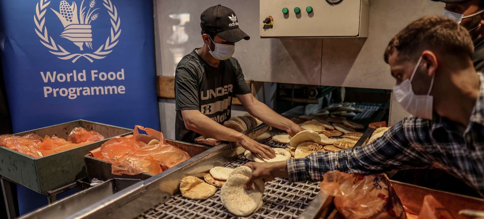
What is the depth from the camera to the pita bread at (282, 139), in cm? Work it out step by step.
Edge pixels: (272, 137), (290, 138)
Real size across the line of sight: about 14.3 cm
Size in pixels = sqrt((290 - 272)^2 + (138 - 137)^2) = 18 px
Focal length: about 310 px
Depth = focal length * real size / size in pixels = 310 * 14.3 / 18 = 246.3 cm
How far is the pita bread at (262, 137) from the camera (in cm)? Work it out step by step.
Edge pixels: (257, 141), (270, 134)
Real size across the line of sight: about 12.4 cm
Size in pixels = sqrt((270 - 257)^2 + (141 - 134)^2) = 15 px
Depth = focal length * real size / size in pixels = 310 * 12.4 / 15 = 256.3 cm
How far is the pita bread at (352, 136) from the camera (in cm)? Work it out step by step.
Edge pixels: (341, 136), (363, 133)
Real size across the line of sight: about 17.8 cm
Size in pixels = sqrt((363 - 341)^2 + (136 - 133)^2) = 22 px
Depth = focal length * real size / size in pixels = 310 * 17.8 / 22 = 250.8 cm
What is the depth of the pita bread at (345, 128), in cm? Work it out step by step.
Edge pixels: (332, 123), (353, 132)
Real size across the line of sight: about 20.5 cm
Size in pixels = sqrt((353 - 332)^2 + (132 - 123)^2) = 23 px
Depth = focal length * real size / size in pixels = 310 * 20.5 / 23 = 276.3 cm
